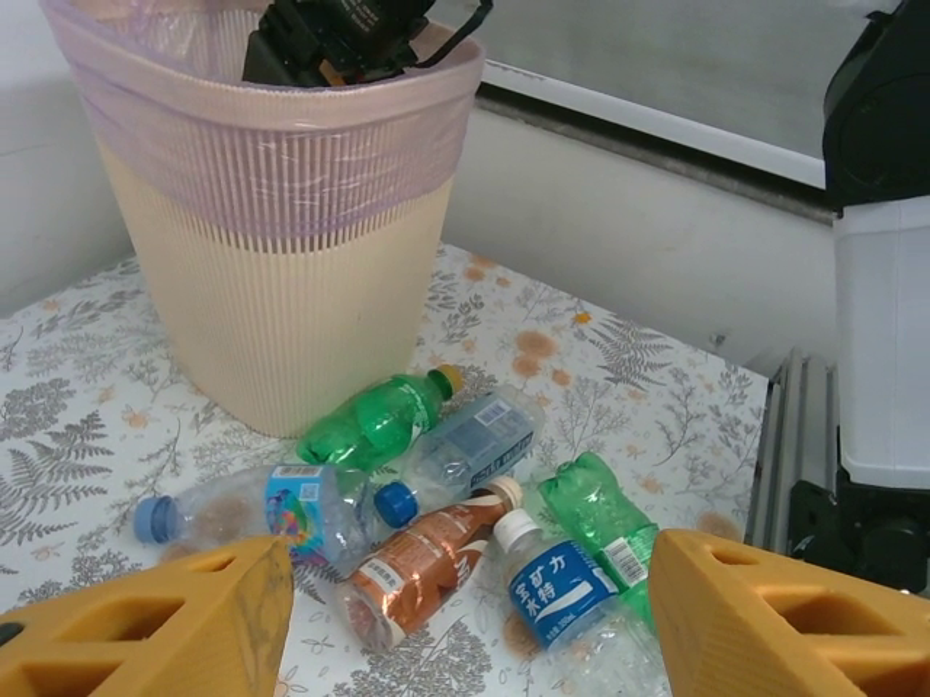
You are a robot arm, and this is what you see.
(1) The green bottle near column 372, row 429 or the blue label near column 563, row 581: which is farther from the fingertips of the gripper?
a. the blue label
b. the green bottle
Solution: b. the green bottle
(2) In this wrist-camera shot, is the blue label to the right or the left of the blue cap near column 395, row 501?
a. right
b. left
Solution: a. right
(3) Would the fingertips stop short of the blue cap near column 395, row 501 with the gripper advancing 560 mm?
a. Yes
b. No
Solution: b. No
